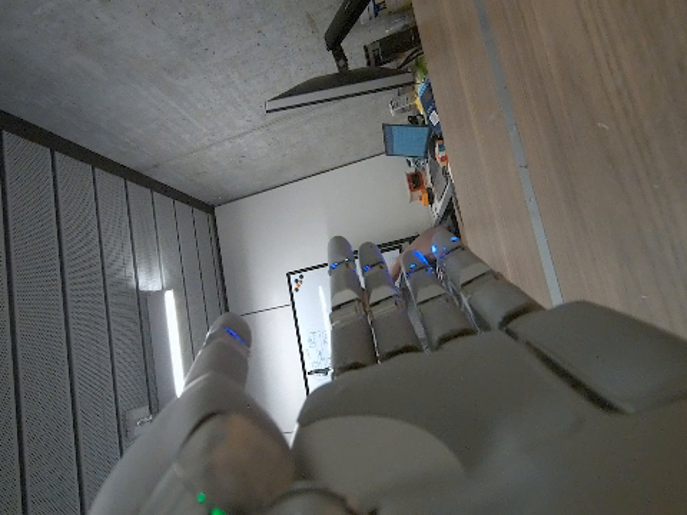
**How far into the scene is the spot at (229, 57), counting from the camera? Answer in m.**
1.295m

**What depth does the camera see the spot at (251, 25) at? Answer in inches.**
46.5in

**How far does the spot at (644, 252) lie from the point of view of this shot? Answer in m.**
0.161m

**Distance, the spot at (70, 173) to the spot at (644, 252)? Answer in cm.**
201.3cm

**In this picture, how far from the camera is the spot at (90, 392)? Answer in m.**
1.347m

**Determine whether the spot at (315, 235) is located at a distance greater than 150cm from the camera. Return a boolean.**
True

